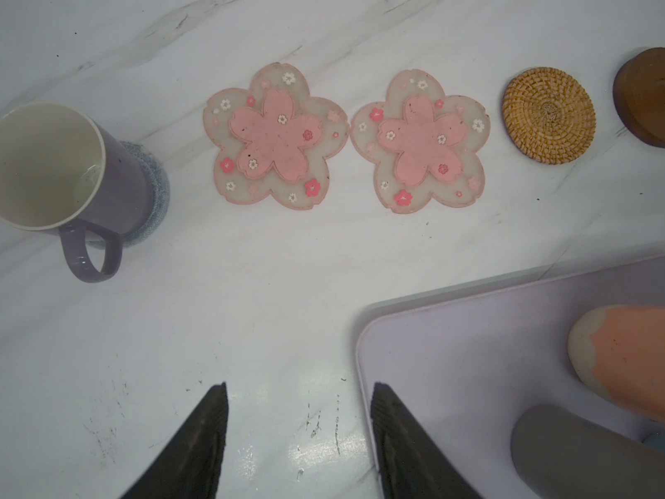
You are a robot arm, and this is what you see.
From the camera's view, which side of the gripper, right or left, is the same side the lavender mug is on? left
Because of the lavender mug, which side of the frame is the safe lane, left or right? right
Poking the round rattan coaster at <547, 106> so it moves toward the image's vertical centre line: left or right side? right
